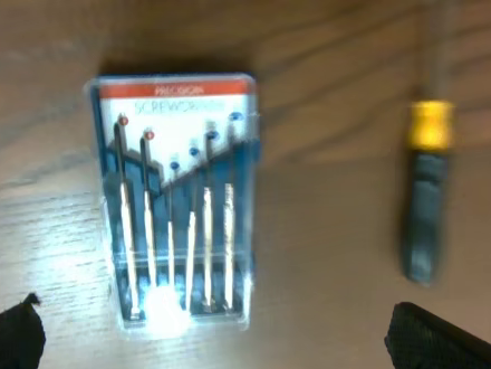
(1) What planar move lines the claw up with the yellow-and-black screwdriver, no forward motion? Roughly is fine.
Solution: right 104 millimeters / up 25 millimeters
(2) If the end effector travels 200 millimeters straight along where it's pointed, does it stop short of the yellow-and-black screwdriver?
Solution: no
